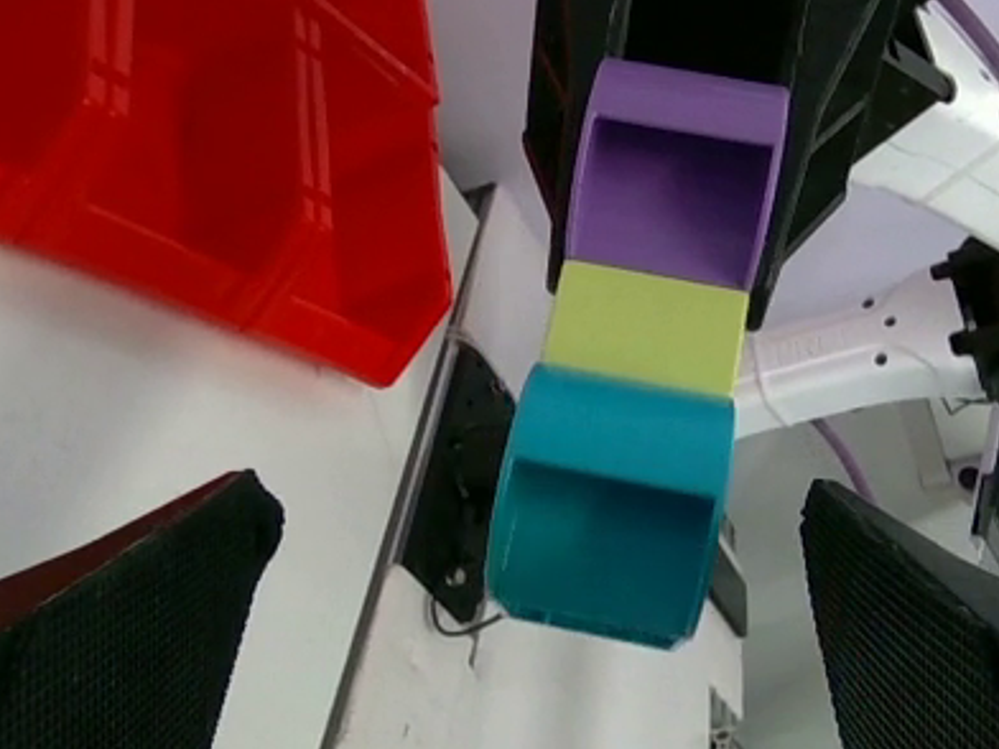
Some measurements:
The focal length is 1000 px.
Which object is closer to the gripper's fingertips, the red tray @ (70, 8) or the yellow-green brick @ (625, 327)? yellow-green brick
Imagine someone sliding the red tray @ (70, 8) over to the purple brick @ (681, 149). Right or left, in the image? right
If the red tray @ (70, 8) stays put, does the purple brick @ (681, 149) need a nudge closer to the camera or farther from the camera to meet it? farther
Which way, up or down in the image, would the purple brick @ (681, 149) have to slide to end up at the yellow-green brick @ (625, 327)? down
